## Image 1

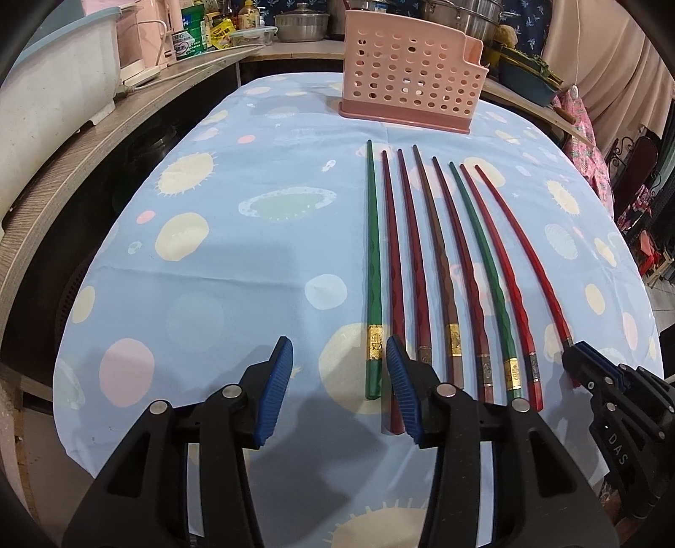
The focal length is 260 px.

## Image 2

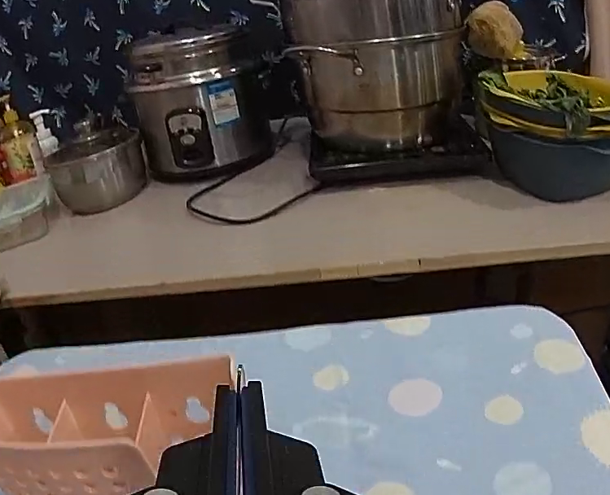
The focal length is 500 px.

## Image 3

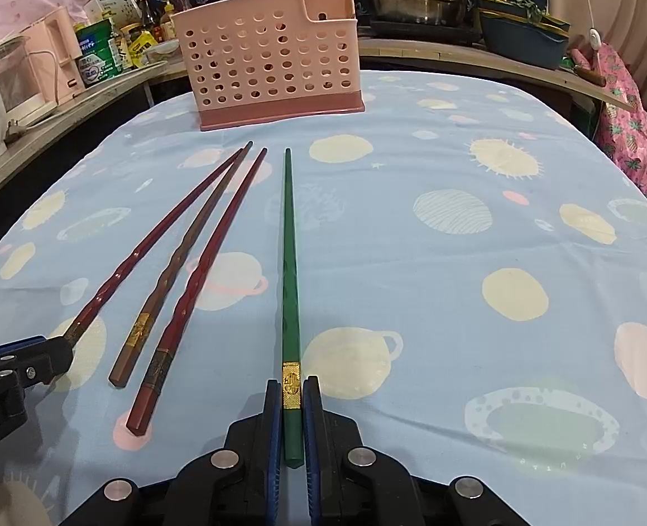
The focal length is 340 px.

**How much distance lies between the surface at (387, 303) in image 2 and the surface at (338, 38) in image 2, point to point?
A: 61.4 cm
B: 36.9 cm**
B

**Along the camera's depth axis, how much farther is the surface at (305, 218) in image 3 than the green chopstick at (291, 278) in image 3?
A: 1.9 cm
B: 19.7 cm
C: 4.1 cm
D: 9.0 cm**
C

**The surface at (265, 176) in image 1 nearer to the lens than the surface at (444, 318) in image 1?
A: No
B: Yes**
A

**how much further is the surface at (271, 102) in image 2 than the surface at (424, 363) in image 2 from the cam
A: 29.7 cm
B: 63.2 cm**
B

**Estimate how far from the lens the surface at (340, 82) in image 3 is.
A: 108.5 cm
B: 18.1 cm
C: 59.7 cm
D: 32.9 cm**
D

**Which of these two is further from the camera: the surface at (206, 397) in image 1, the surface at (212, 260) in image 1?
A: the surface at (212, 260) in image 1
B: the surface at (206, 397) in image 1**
A

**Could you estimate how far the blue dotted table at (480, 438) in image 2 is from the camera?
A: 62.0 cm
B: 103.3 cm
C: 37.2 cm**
C

